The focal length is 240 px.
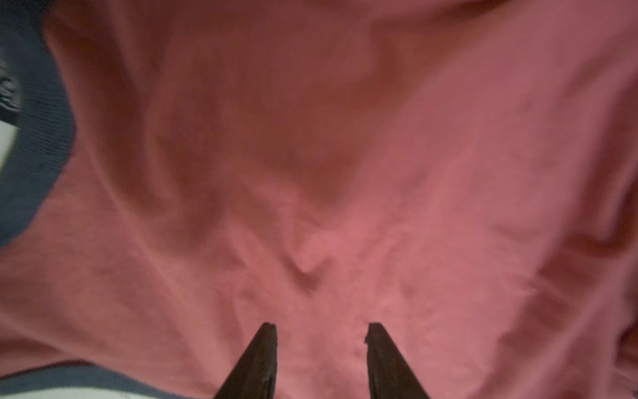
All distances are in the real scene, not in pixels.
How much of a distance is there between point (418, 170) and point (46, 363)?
236 millimetres

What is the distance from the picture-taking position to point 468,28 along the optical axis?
0.380 ft

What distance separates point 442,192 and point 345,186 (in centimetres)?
5.9

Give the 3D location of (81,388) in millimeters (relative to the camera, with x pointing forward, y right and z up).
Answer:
(148, -147, -110)

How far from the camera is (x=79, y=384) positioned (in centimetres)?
14.4

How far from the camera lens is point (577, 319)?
0.608ft

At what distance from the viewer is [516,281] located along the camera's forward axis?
17.1 cm

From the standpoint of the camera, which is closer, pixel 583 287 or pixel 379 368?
pixel 379 368

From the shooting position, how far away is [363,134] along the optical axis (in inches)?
4.91

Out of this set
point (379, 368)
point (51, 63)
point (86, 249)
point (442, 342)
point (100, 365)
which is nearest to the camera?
point (379, 368)

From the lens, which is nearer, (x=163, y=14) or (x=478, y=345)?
(x=163, y=14)

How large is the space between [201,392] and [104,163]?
0.495 ft

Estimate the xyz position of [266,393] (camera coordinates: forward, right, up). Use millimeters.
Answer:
(79, -18, -61)

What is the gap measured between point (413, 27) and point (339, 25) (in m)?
0.04

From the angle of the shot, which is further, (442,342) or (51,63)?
(442,342)

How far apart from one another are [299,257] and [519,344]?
7.92 inches

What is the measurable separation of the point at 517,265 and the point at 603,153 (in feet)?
0.28

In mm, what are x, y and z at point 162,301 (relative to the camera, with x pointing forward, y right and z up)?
(136, -89, -54)

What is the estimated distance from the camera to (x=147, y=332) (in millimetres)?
141

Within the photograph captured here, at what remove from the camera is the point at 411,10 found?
11.0cm

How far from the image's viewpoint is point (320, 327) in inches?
6.27

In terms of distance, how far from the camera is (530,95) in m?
0.13

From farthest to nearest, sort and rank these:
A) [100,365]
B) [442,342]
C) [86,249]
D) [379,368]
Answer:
[442,342], [100,365], [86,249], [379,368]
